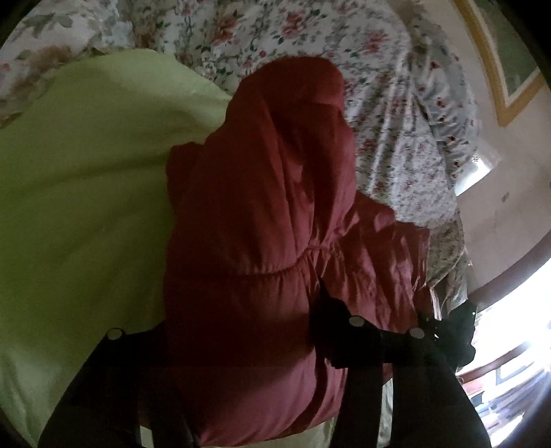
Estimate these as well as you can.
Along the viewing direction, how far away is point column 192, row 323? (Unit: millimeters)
Somewhere near 76 mm.
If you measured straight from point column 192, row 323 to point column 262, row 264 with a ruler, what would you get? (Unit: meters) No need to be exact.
About 0.04 m.
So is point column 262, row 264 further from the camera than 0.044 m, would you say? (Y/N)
Y
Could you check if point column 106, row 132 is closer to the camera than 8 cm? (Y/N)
N
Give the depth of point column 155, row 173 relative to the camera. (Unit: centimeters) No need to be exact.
19 cm or so.
